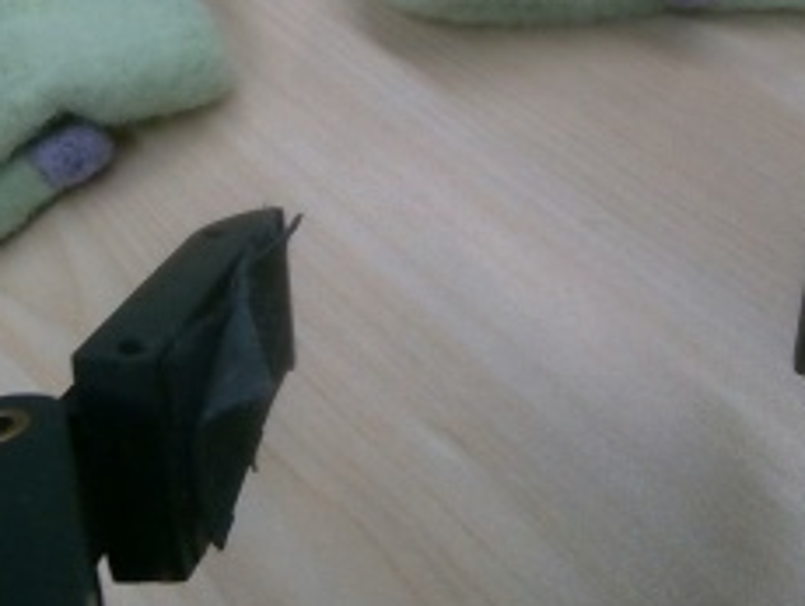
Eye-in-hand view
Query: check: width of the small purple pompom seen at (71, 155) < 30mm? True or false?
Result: true
